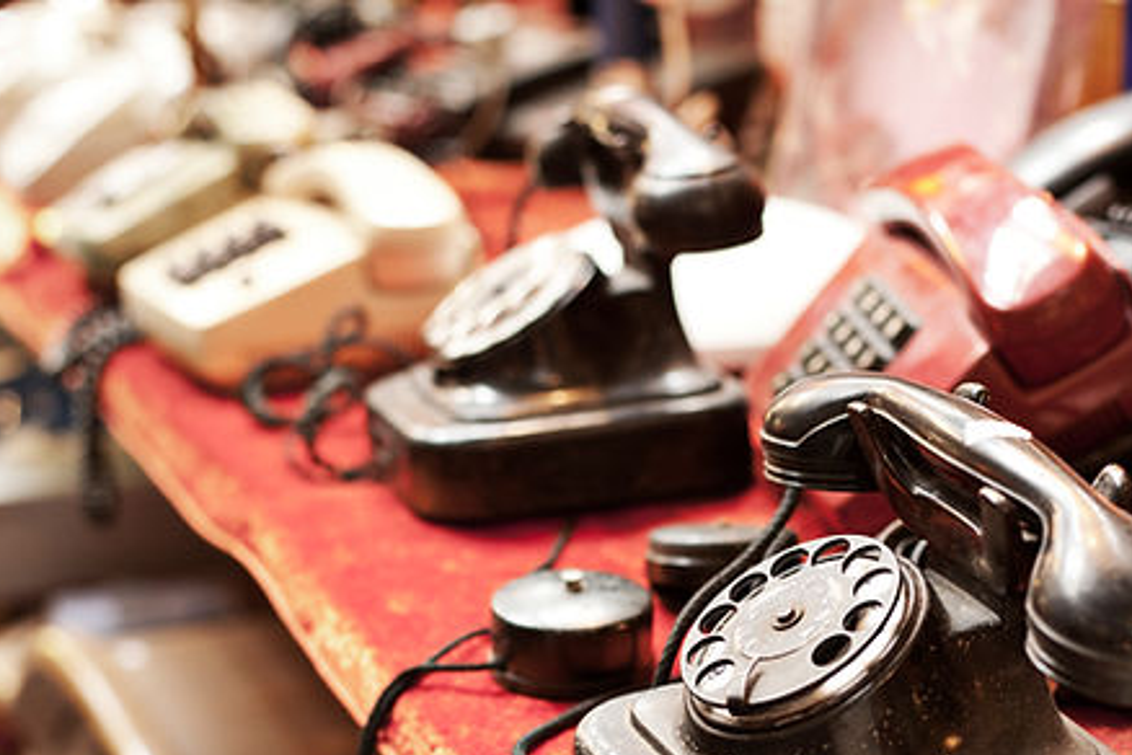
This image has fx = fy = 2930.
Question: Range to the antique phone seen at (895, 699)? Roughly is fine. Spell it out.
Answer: One hundred eight centimetres

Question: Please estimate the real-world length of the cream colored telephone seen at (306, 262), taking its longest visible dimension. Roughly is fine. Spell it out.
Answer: Twenty centimetres

